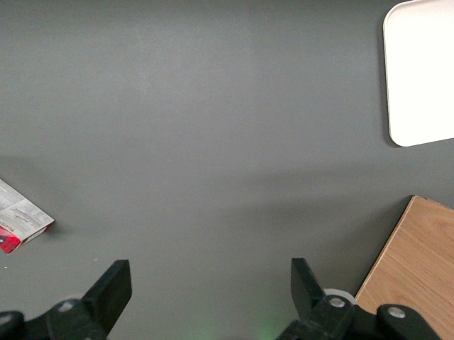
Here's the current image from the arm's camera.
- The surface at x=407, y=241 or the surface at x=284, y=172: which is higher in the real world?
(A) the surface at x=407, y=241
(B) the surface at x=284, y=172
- (A)
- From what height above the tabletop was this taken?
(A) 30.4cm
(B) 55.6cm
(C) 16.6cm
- (B)
